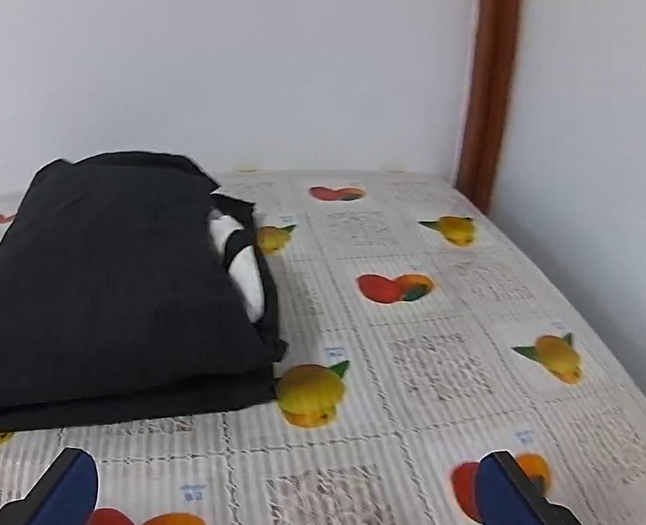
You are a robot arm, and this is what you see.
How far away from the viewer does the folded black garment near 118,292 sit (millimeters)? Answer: The depth is 340 millimeters.
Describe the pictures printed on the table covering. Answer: red, orange and yellow fruits
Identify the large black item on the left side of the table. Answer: It is a folded piece of black fabric, likely a garment, with a white patch showing at its side.
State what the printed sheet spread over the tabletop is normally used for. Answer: covering and protecting a table
